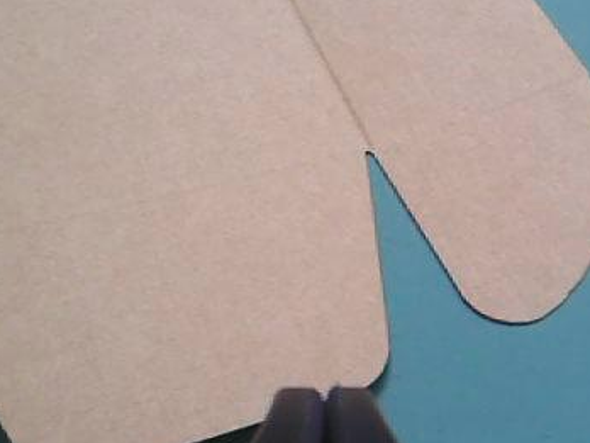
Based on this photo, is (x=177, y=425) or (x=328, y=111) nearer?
(x=177, y=425)

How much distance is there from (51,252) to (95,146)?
0.188 ft

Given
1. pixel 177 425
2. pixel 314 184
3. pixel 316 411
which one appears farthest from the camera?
pixel 314 184

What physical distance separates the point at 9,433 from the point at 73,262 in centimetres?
6.7

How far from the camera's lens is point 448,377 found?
0.287 meters

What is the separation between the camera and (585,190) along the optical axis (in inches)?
12.62

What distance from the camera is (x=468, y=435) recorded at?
275 mm

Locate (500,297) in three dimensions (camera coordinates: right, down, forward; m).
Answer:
(0.074, 0.027, 0.299)

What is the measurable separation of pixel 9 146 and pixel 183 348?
0.120m

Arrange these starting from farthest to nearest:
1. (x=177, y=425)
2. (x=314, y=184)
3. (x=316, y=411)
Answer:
(x=314, y=184), (x=177, y=425), (x=316, y=411)

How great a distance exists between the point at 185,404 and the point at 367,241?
9.2 centimetres

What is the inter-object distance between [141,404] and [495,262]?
136 millimetres

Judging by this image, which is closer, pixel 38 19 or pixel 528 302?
pixel 528 302

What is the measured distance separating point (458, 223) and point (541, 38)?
10.3 centimetres

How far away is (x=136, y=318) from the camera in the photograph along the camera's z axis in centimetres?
29.4

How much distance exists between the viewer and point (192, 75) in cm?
37.3

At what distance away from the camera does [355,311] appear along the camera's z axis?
29.8cm

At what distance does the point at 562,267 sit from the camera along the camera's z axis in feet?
0.998

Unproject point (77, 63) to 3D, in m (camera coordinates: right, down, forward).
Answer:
(-0.097, -0.071, 0.379)

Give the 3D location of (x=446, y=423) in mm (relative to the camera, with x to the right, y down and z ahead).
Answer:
(51, 67, 278)

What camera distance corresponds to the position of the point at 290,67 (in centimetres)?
37.0

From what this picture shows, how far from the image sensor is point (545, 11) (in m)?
0.373

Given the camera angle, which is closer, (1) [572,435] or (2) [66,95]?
(1) [572,435]
